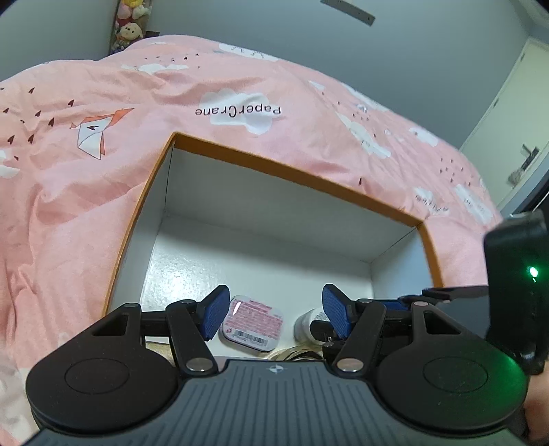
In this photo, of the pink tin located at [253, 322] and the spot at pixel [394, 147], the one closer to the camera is the pink tin located at [253, 322].
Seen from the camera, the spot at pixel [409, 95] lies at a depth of 176 cm.
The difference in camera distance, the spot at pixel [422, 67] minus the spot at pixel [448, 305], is 140 cm.
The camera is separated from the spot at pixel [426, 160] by 83 cm.
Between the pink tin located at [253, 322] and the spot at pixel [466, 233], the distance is 38 cm.
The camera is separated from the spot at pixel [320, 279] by 31 cm.
